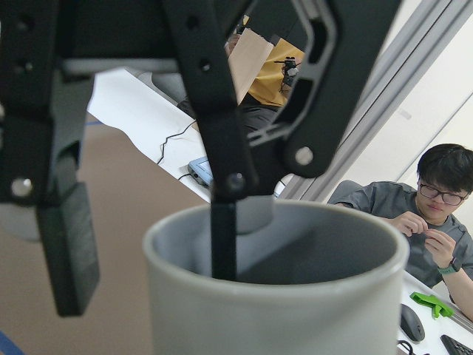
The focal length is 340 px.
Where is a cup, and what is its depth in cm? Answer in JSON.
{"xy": [315, 288], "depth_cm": 8.8}
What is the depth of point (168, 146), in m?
1.022
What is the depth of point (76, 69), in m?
0.092
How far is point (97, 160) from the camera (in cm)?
56.1
